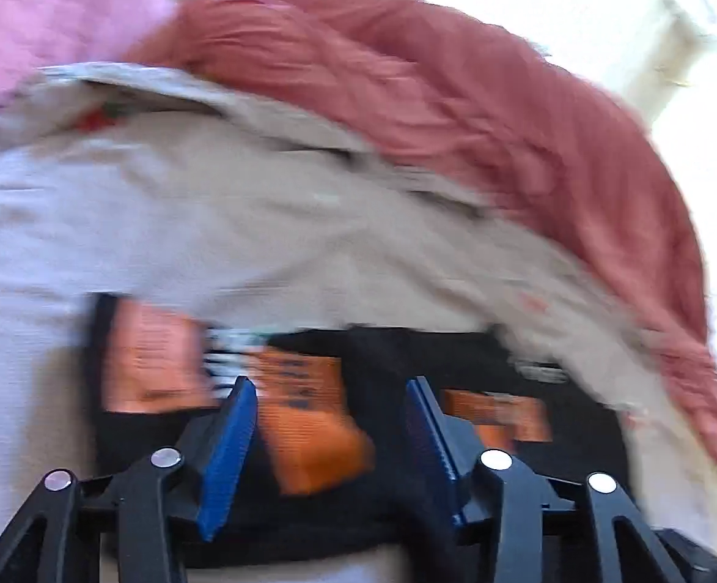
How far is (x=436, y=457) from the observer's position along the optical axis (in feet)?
0.274

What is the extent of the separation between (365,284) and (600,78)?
3.278 meters

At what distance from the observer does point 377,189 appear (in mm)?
484

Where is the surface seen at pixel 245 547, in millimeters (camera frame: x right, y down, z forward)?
(-49, 117, 137)

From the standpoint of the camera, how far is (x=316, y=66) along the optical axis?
0.464m

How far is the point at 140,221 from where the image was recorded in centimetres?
24.1

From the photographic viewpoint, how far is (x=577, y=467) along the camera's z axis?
1.041 feet

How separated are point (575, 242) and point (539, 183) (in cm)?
14.8

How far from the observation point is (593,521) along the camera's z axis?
0.054 metres

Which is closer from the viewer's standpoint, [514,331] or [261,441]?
[261,441]

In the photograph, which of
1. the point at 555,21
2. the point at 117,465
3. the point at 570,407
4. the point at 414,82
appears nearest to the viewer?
the point at 117,465

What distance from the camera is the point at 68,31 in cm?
25.3

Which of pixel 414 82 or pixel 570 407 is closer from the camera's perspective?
pixel 570 407

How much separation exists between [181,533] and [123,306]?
0.475 ft

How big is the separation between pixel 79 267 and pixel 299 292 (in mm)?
163

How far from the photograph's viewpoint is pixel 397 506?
0.184 metres

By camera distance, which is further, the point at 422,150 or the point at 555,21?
the point at 555,21

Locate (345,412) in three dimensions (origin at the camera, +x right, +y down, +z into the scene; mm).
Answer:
(-7, 73, 221)

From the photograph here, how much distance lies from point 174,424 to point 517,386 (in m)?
0.324

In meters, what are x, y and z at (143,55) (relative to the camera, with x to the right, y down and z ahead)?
(-0.289, -0.332, 0.384)

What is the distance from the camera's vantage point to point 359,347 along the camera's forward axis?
257 mm

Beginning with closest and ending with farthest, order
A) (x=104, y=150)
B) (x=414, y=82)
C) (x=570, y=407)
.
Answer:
(x=104, y=150) → (x=570, y=407) → (x=414, y=82)

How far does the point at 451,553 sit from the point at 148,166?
36.5 centimetres
